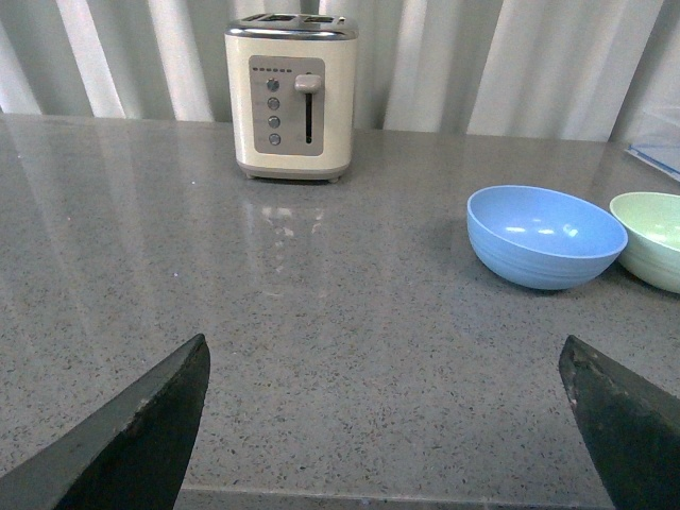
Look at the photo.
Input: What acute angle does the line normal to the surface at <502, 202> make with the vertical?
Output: 68°
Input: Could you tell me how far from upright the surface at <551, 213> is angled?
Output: 23°
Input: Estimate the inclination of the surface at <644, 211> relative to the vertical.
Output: 24°
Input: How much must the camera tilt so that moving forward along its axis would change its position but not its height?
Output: 32°
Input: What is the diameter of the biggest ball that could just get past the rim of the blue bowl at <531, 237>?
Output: 13 cm
